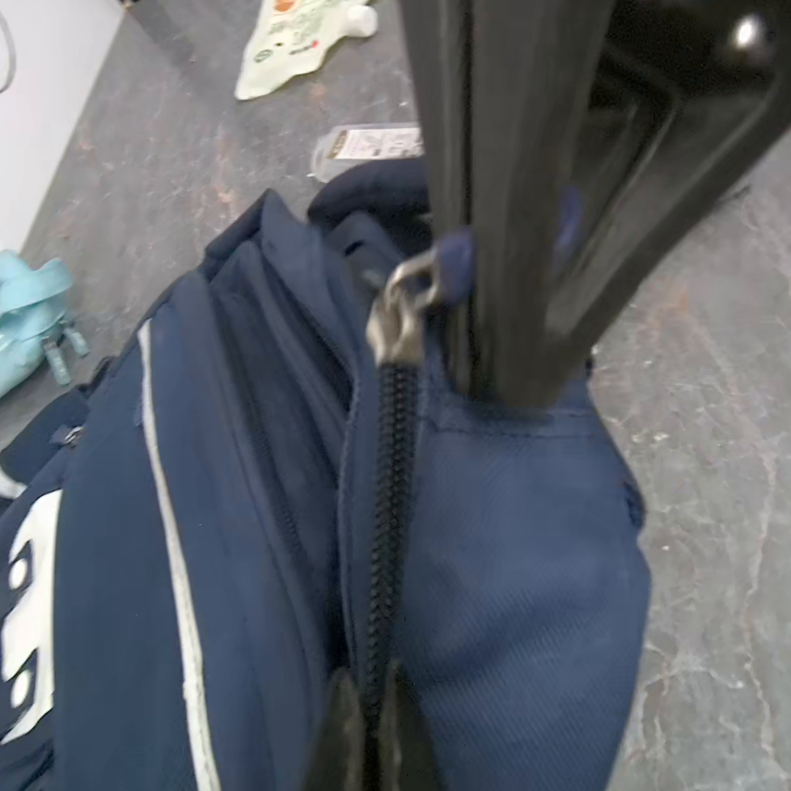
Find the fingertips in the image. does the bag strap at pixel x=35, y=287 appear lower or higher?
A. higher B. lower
A
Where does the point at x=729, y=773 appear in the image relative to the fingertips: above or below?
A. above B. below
B
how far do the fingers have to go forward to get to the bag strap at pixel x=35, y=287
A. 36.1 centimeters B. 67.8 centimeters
A
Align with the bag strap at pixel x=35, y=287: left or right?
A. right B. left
B
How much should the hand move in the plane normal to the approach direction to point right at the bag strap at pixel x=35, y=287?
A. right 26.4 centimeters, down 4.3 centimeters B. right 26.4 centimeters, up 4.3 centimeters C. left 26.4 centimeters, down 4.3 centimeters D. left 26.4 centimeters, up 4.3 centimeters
C
